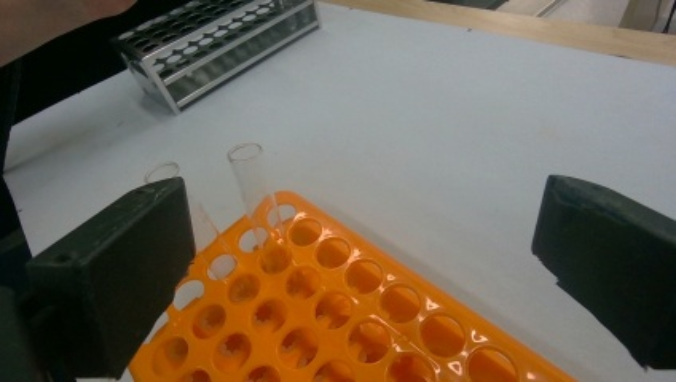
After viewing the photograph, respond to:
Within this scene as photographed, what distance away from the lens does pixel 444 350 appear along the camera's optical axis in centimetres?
14.7

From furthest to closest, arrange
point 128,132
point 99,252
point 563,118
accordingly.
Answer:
point 128,132 → point 563,118 → point 99,252

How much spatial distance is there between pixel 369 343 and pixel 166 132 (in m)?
0.336

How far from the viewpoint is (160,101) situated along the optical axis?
1.365ft

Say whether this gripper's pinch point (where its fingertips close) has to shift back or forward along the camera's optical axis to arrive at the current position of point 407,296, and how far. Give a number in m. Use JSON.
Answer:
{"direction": "forward", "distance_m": 0.051}

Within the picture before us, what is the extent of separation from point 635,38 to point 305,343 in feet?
1.541

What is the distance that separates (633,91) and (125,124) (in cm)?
52.3

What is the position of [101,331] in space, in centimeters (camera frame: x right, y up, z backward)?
(-3.9, -2.3, -5.7)

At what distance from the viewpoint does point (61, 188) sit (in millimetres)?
353

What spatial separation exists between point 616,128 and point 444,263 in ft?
0.612

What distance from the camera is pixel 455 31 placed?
0.424 metres

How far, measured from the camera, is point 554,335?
0.181 metres

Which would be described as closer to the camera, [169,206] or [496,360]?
[169,206]

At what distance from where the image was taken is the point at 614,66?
322 millimetres

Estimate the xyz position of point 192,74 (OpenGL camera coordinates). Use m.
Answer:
(-0.170, 0.137, -0.405)

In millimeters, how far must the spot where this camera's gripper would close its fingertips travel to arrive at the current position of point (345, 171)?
184

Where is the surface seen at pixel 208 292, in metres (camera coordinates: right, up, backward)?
(-0.068, -0.054, -0.183)

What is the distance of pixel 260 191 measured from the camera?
15.5 centimetres

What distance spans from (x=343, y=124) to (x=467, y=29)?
22.0cm

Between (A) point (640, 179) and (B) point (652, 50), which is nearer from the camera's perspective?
(A) point (640, 179)

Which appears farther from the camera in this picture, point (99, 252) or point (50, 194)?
point (50, 194)

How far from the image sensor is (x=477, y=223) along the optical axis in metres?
0.236

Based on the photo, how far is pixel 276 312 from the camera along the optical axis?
174 millimetres

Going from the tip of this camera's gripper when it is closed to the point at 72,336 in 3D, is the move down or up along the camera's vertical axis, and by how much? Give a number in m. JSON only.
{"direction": "down", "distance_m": 0.017}

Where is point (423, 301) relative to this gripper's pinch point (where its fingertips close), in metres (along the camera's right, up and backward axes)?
(0.031, -0.044, -0.046)

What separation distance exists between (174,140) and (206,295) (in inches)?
9.64

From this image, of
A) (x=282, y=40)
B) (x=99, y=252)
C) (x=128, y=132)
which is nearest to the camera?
(x=99, y=252)
